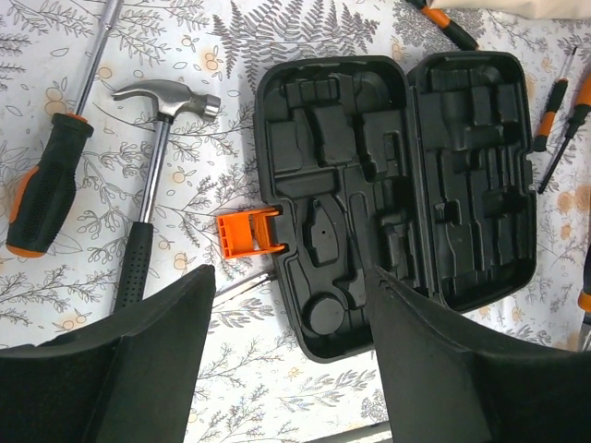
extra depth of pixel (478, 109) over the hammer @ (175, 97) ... 9.9 centimeters.
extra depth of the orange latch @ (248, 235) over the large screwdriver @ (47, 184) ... 7.3 centimeters.
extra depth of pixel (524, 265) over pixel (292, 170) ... 11.5 centimeters.
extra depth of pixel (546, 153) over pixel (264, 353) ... 11.9 centimeters.
